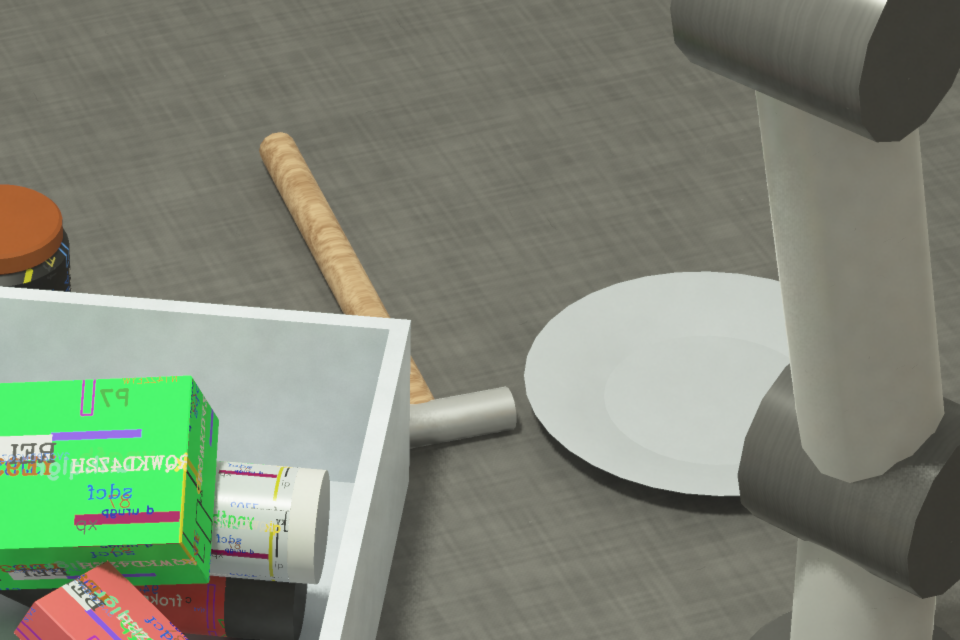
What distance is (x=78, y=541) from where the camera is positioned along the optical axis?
2355 millimetres

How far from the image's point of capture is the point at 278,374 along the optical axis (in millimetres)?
2599

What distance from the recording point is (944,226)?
288.4 cm

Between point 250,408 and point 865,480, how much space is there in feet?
1.50

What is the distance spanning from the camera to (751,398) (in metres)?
2.72

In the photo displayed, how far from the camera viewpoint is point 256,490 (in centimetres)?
243.4

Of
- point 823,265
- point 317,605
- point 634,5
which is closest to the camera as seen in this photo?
point 823,265

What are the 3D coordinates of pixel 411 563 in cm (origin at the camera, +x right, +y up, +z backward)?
(-4.1, -14.5, -258.2)

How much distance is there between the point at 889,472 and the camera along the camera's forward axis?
7.581ft

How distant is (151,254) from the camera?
9.318ft

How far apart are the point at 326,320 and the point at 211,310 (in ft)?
0.23

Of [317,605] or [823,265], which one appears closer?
[823,265]

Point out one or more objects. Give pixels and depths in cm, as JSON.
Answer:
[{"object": "hammer", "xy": [366, 301], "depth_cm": 275.7}]

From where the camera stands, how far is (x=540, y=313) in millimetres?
2794

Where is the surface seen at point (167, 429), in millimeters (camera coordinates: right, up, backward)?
(-171, -60, -2372)

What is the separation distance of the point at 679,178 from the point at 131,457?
2.185ft

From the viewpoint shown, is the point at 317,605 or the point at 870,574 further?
the point at 317,605

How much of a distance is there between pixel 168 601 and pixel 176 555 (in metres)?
0.13
